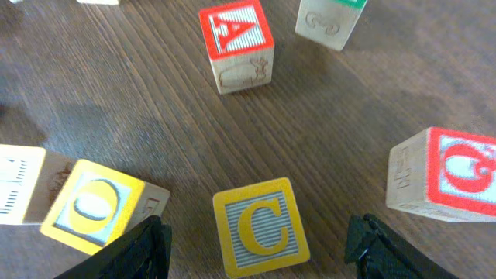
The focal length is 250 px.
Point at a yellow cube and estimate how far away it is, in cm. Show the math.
Position in the image: (264, 246)
Edges: (219, 237), (300, 218)
Apparent size = sqrt((300 - 219)**2 + (237 - 218)**2) = 83 px
Real size ~ 2.9 cm
Distance = focal length * real size / apparent size = 250 * 2.9 / 83 = 8.7 cm
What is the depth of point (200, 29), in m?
0.156
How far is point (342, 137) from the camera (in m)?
0.131
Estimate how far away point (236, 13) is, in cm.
11.9
